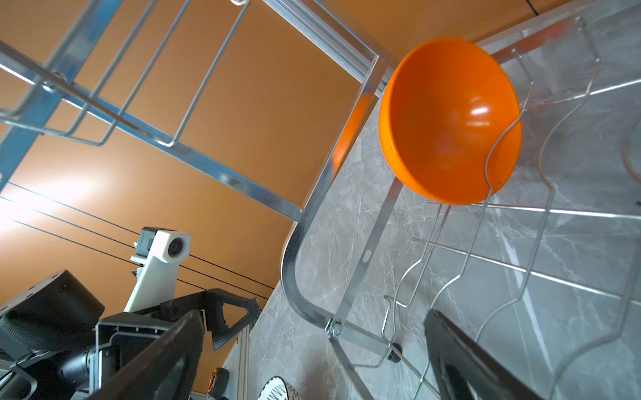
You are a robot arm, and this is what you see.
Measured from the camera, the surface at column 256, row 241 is 630 millimeters away.
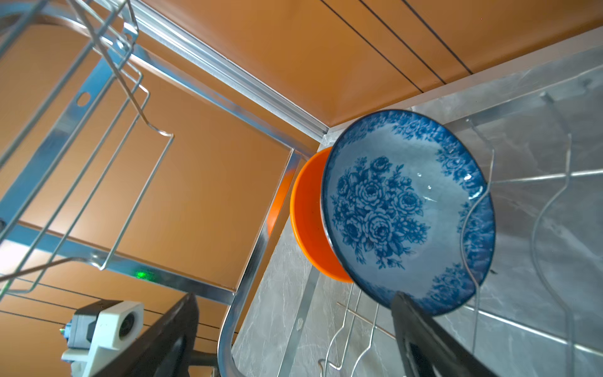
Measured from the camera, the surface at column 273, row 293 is 475 millimeters away.
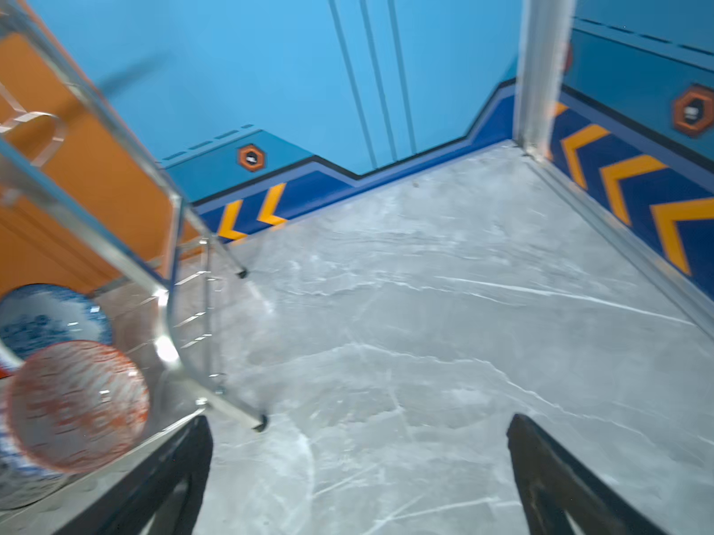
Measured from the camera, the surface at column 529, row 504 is 85 millimeters away.
